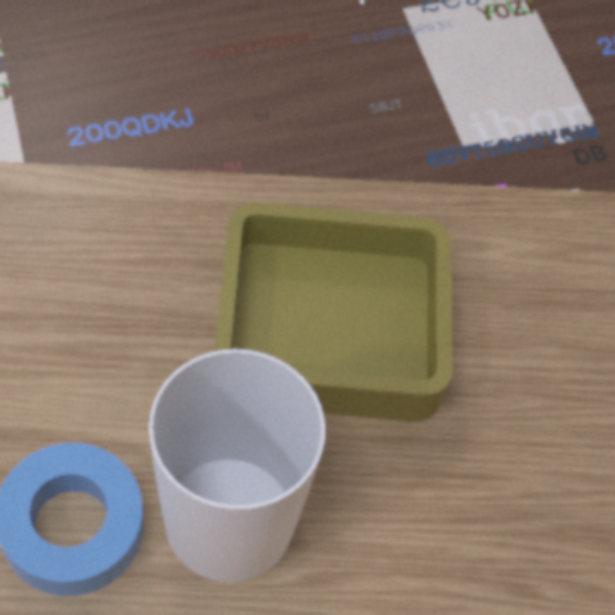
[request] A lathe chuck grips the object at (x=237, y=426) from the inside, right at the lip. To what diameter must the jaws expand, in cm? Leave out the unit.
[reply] 6
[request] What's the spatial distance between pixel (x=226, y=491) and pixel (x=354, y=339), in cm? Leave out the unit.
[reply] 10
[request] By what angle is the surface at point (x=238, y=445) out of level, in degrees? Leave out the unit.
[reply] 87
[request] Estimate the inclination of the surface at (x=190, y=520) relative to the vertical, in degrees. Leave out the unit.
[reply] 2
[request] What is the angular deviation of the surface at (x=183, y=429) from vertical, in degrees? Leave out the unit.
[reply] 3
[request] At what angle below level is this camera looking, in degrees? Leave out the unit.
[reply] 58
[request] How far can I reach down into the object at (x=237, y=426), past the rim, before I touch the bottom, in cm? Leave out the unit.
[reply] 9
